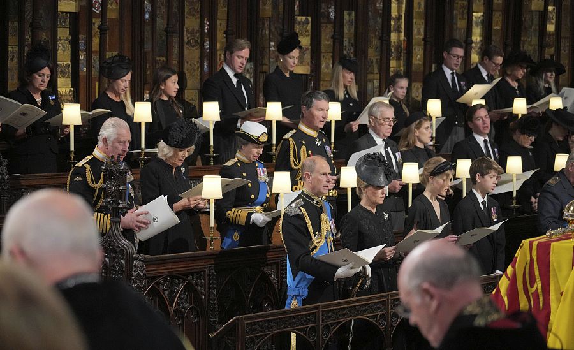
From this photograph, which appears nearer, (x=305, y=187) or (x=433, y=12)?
(x=305, y=187)

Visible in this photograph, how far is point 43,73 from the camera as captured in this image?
14.2 m

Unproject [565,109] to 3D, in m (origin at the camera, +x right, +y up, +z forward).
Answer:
(2.66, 0.63, 17.64)

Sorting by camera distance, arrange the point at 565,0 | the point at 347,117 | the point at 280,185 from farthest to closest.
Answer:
the point at 565,0 > the point at 347,117 > the point at 280,185

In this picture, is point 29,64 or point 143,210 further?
point 29,64

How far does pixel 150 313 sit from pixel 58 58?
13191 millimetres

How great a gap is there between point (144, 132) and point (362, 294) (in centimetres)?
409

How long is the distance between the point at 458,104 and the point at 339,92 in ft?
5.86

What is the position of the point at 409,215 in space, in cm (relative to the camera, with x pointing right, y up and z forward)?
(81, -27, 1223)

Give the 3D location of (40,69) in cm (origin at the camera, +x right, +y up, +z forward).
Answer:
(-188, 81, 1410)

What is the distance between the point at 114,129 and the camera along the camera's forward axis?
10.9 meters

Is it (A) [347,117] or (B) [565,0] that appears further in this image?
(B) [565,0]

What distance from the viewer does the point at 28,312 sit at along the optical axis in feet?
10.6

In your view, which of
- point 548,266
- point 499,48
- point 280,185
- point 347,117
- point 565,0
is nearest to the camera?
point 548,266

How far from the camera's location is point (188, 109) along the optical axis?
1883cm

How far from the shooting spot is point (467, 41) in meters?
22.5

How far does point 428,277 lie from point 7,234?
1023mm

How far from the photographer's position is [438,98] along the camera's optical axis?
747 inches

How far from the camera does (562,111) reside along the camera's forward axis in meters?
17.4

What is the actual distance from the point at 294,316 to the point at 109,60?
5.82 meters

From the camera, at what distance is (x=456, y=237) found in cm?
1164

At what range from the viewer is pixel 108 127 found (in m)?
10.9

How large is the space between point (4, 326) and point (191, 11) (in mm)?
16162
